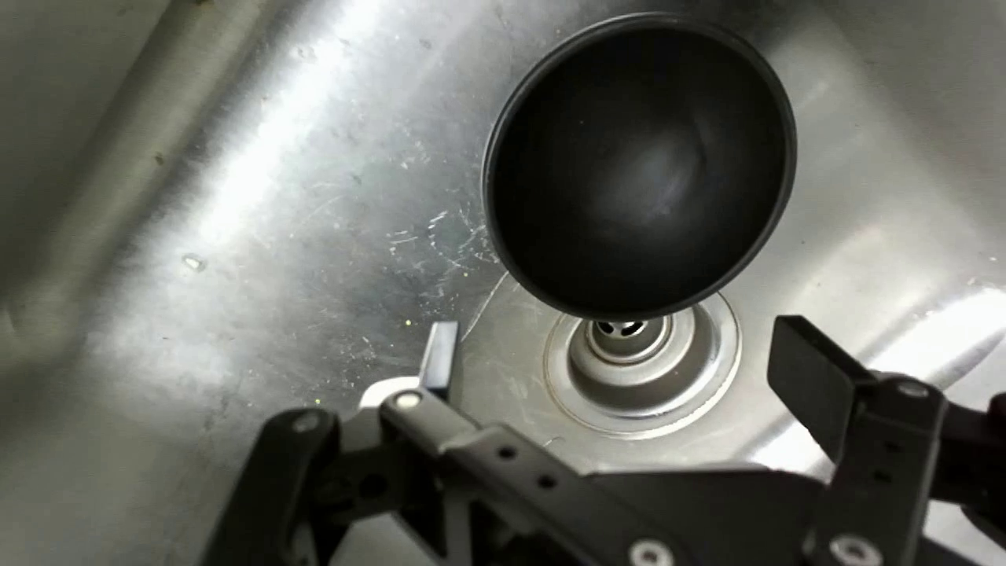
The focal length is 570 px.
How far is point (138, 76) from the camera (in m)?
0.225
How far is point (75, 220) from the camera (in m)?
0.253
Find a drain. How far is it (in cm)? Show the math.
Location: (637, 374)
Edge pixels: (547, 384), (738, 357)
Apparent size = sqrt((738 - 547)^2 + (384 - 357)^2) = 193 px
Physical size: about 11.7 cm
Depth = focal length * physical size / apparent size = 570 * 11.7 / 193 = 34.6 cm
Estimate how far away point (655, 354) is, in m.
0.368
